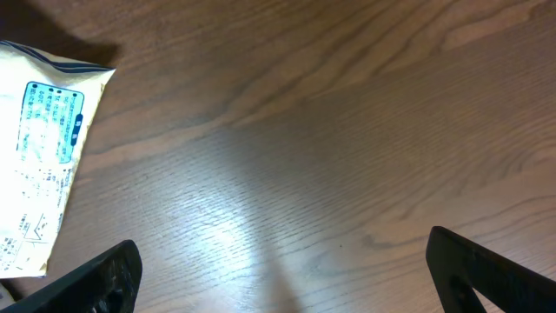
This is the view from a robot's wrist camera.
The camera depth at the white bag seen at (38, 164) is 21 centimeters.
Of the spot at (142, 113) and the spot at (260, 194), the shallower in depth is the spot at (142, 113).
Comparing the spot at (226, 200) and the spot at (23, 79), the smaller distance from the camera belongs to the spot at (23, 79).
From the viewpoint of this photo, the spot at (195, 148) is 27 centimeters away.
The range from the camera to the spot at (168, 189) is 27 centimeters.
The camera sees the spot at (95, 108) at a depth of 22 centimeters.
As the crow flies, the spot at (23, 79) to the white bag seen at (38, 164) is 6 centimeters.
